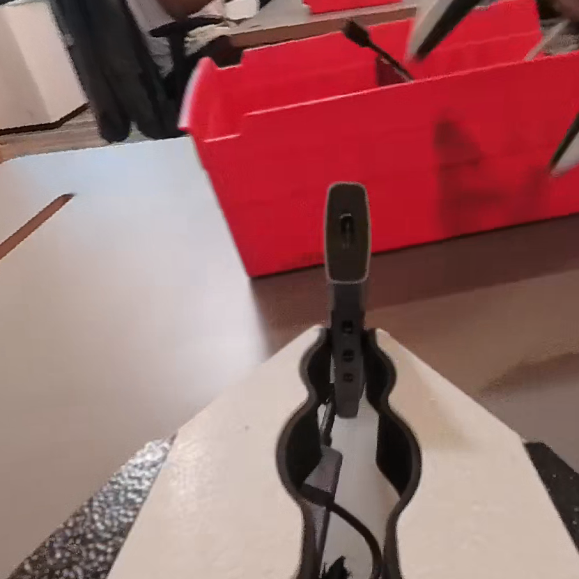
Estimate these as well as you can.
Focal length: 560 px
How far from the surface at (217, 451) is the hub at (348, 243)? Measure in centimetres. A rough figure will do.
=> approximately 5 cm
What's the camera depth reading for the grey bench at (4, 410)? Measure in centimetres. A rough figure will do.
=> approximately 32 cm
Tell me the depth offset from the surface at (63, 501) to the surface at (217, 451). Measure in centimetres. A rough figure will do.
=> approximately -16 cm
